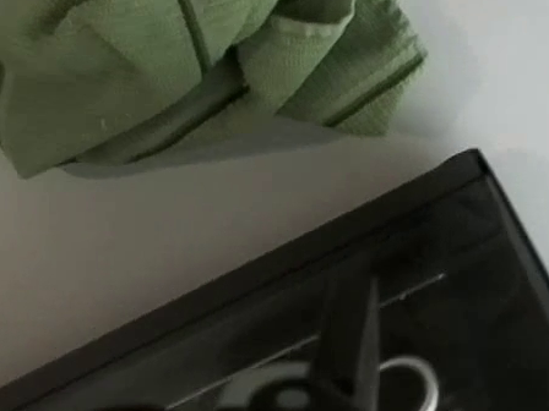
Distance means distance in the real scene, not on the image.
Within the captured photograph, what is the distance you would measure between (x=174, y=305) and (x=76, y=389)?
0.182ft

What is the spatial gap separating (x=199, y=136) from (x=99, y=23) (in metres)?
0.072

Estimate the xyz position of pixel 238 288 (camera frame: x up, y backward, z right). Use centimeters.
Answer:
(-3.8, -42.3, -1.5)

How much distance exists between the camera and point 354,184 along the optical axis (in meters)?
0.446

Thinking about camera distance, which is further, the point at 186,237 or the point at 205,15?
the point at 186,237

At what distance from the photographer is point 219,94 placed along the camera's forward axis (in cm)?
39.8

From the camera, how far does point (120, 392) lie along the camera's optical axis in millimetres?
398

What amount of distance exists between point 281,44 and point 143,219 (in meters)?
0.130

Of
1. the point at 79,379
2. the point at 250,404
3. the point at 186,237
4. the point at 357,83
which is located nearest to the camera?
the point at 250,404

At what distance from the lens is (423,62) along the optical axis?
0.392 meters

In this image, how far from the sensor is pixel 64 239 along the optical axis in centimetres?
46.2

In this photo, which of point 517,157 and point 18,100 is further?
point 517,157

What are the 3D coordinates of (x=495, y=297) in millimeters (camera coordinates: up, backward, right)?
(-34, -319, 80)

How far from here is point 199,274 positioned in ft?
1.534

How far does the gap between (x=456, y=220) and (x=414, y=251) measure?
2.2 cm

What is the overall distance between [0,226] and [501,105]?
0.246 m

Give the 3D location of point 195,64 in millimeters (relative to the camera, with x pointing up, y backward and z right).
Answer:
(56, -367, -30)

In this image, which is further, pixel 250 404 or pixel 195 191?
pixel 195 191

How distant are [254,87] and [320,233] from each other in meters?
0.083

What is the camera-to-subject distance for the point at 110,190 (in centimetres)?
45.1

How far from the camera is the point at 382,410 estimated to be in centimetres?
25.2

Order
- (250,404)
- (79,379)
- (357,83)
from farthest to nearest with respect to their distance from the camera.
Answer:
(79,379) → (357,83) → (250,404)

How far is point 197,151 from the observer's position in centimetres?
44.1
